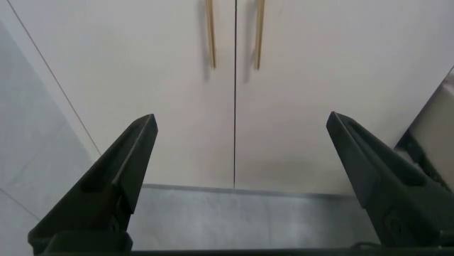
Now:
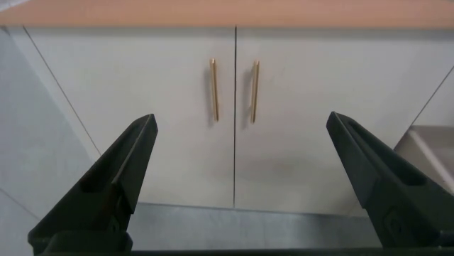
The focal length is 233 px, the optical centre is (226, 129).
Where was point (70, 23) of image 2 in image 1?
out of view
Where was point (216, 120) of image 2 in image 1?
[213, 67]
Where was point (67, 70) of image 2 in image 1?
out of view
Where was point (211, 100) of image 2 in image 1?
[207, 43]
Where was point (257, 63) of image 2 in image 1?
out of view
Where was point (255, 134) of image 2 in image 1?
[259, 88]
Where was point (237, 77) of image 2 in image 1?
[238, 8]
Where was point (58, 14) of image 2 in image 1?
out of view
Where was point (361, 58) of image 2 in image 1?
out of view
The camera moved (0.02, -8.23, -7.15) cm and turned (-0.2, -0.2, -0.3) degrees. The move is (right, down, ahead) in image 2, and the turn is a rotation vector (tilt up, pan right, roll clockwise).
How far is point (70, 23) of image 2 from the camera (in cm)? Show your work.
In image 1: out of view, so can't triangulate
Depth by eye ≈ 34.7 cm
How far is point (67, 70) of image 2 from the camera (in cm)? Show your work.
In image 1: out of view, so can't triangulate
Depth by eye ≈ 42.4 cm
